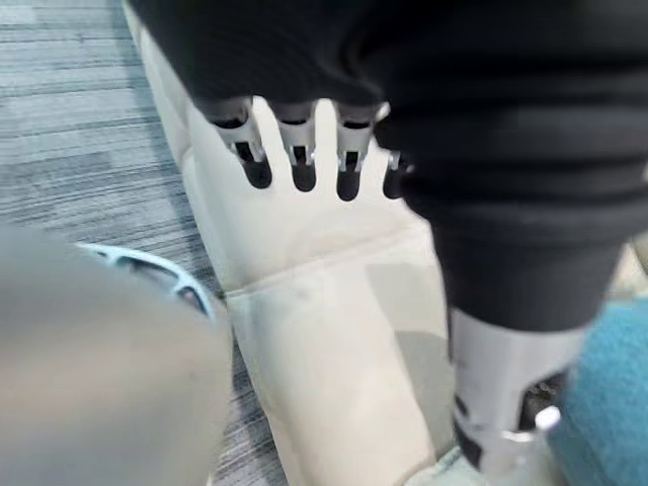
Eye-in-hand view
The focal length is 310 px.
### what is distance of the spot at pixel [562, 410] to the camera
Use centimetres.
about 20.3 centimetres

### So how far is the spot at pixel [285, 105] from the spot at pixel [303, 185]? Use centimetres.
about 9.6 centimetres

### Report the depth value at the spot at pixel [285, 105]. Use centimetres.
about 9.9 centimetres

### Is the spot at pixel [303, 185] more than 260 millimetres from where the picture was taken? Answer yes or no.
no

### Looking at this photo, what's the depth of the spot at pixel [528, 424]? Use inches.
about 2.4 inches

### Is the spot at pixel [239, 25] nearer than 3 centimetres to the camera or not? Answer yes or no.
no

